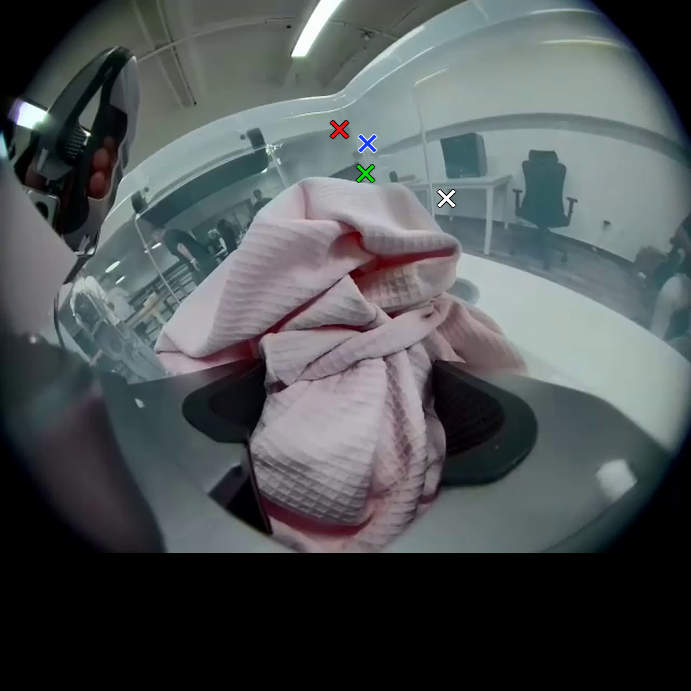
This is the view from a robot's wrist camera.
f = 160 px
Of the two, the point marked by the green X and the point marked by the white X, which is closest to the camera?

the point marked by the white X

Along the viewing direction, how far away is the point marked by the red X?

2.59 m

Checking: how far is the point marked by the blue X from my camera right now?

2.73 m

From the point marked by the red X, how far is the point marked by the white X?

2.50 m

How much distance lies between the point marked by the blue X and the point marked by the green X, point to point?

0.68 m

